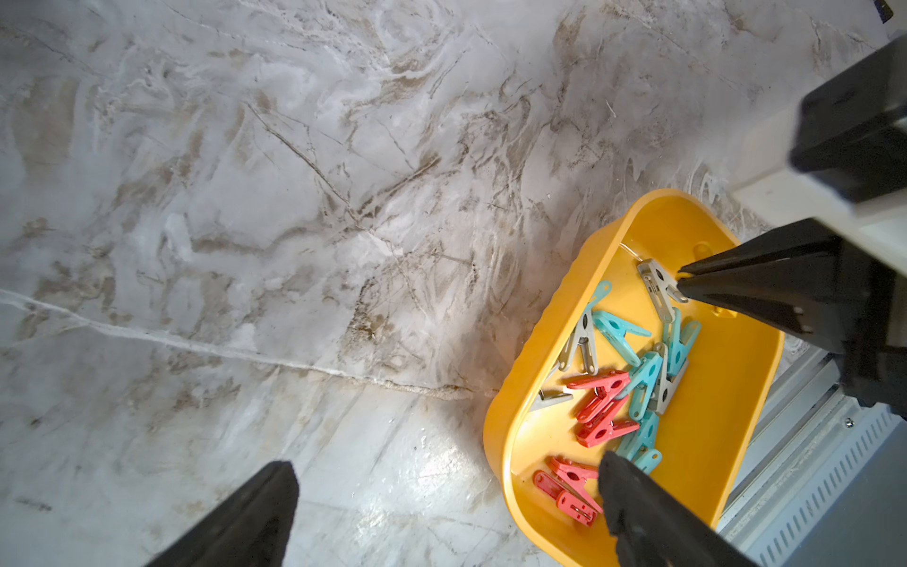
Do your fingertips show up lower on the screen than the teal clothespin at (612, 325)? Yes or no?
Yes.

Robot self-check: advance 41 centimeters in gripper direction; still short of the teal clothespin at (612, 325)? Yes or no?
no

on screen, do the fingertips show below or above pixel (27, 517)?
In the shot, the fingertips are above pixel (27, 517).

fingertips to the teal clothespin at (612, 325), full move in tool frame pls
Shift 0.14 meters right, 0.06 meters down and 0.17 meters forward.

